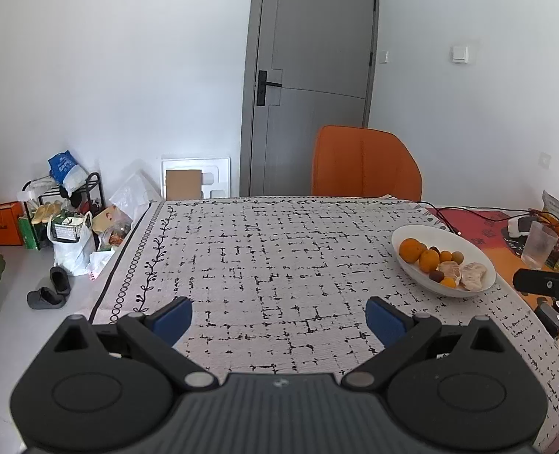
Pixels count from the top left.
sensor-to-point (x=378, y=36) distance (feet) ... 5
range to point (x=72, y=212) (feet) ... 5
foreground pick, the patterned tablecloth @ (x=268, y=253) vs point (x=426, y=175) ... patterned tablecloth @ (x=268, y=253)
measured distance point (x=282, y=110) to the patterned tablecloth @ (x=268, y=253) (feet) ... 5
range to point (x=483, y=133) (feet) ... 3
